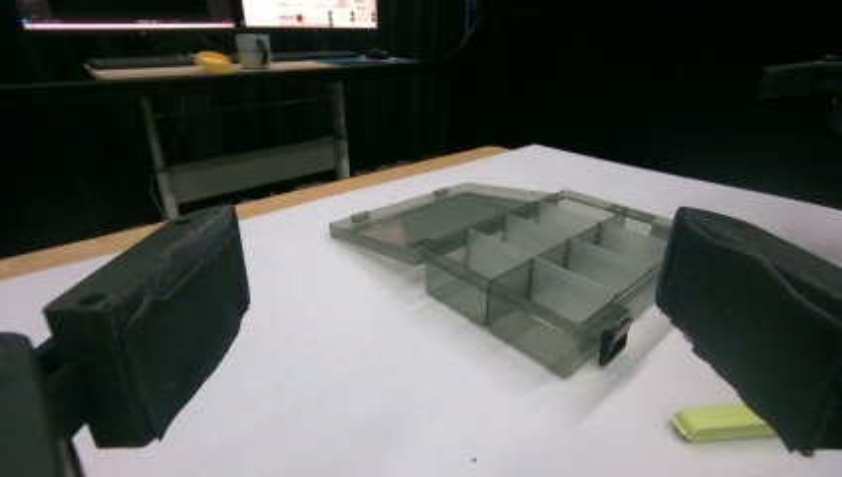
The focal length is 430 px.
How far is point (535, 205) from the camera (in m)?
0.407
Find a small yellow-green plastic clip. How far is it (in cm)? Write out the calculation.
Position in the image: (711, 422)
Opposite edges: (723, 407), (725, 438)
Apparent size = √((725 - 723)² + (438 - 407)²) = 31 px
True size ≈ 1.5 cm
Distance = focal length · true size / apparent size = 430 · 1.5 / 31 = 20.8 cm
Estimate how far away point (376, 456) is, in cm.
20.8
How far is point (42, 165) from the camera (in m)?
1.496
